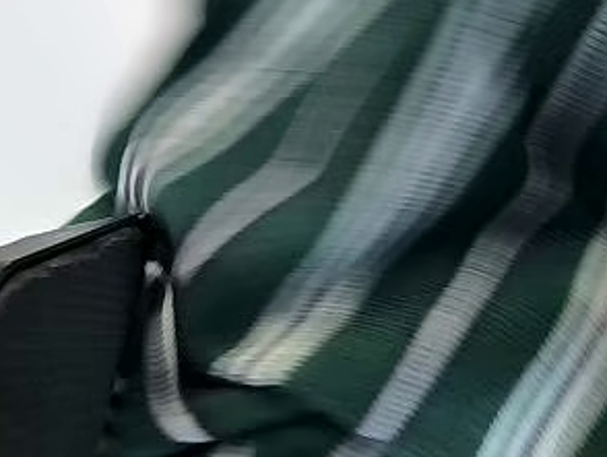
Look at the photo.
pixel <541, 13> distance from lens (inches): 3.5
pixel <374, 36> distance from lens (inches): 3.7
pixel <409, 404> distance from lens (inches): 3.2
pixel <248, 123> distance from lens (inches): 3.8
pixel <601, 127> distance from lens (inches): 3.5
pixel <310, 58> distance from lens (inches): 3.8
